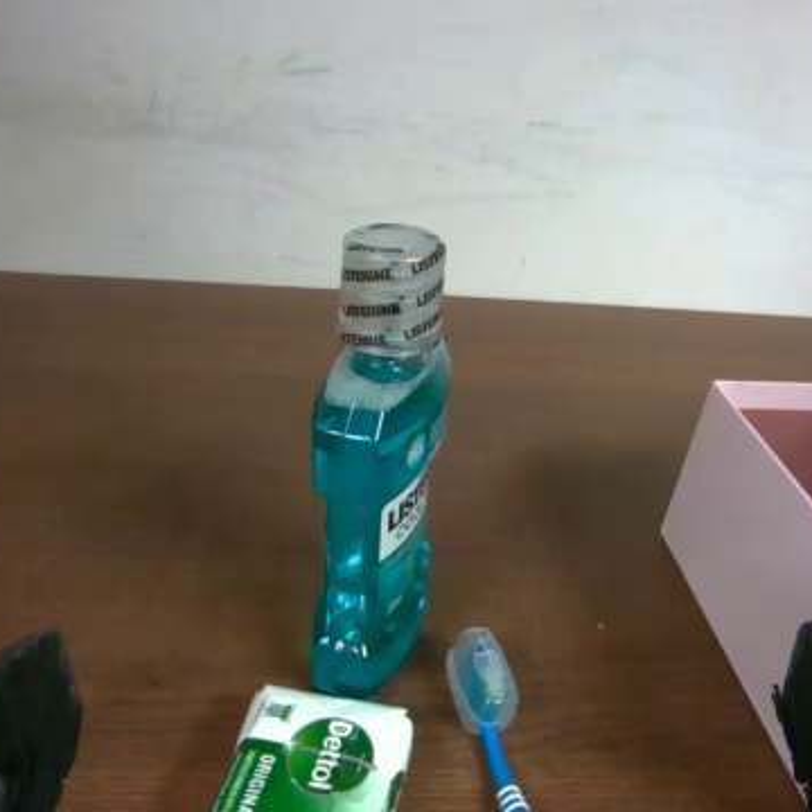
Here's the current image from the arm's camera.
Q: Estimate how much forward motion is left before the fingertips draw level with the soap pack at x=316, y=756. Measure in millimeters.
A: 85 mm
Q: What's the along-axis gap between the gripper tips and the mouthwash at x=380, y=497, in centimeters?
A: 12 cm
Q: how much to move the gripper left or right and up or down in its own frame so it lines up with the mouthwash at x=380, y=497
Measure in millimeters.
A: 18 mm left and 55 mm down
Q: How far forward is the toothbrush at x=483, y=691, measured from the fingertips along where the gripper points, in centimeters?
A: 13 cm
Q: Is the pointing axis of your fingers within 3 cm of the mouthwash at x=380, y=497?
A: no
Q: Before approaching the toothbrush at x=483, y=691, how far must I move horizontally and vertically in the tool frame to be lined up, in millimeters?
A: 17 mm right and 141 mm down
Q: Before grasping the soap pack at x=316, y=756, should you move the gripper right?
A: no
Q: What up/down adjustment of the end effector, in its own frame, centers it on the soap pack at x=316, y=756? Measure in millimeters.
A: 125 mm down
